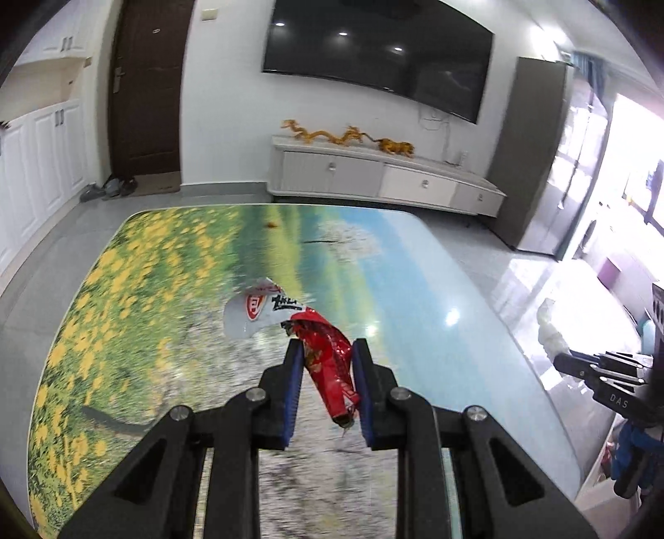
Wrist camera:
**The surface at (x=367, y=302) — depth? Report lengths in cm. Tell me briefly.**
The camera sees the surface at (x=367, y=302) at a depth of 29.4 cm.

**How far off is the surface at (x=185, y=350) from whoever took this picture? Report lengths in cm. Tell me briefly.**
The depth of the surface at (x=185, y=350) is 20.4 cm.

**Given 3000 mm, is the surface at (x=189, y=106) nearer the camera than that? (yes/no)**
yes

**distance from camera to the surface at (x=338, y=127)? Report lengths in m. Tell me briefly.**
The range from the camera to the surface at (x=338, y=127) is 1.408 m.

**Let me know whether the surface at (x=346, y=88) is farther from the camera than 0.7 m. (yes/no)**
yes

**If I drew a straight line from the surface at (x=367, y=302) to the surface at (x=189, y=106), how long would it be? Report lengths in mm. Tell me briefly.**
The distance from the surface at (x=367, y=302) to the surface at (x=189, y=106) is 1608 mm.

